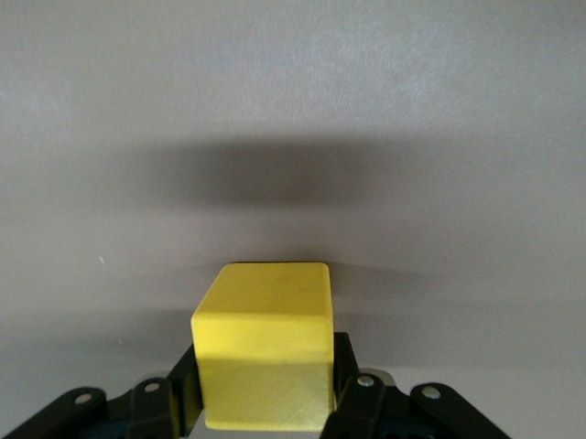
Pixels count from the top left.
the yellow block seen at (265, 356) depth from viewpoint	12 cm.
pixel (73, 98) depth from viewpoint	16 cm.
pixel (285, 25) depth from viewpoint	14 cm.
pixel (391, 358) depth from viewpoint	18 cm.
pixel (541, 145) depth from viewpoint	14 cm.
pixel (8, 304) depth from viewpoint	19 cm.
